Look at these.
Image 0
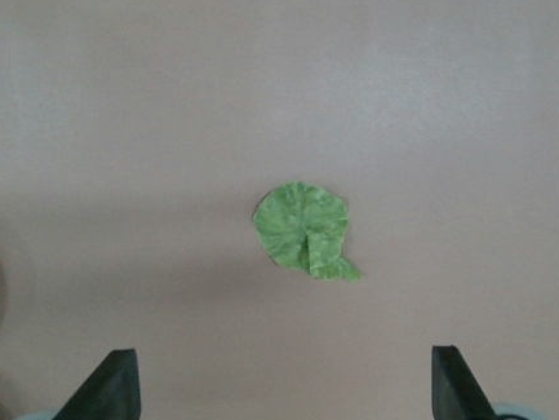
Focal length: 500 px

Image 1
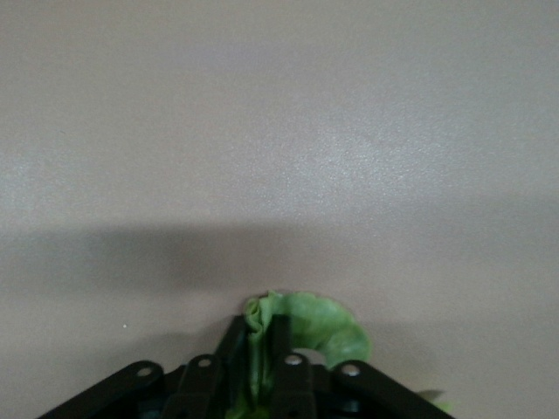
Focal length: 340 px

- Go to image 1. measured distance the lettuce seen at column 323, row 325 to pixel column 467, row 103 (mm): 120
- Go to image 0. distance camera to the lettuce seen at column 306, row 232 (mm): 607
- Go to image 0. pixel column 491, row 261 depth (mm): 607
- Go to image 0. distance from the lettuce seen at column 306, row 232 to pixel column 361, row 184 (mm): 89
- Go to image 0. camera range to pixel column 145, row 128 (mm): 609
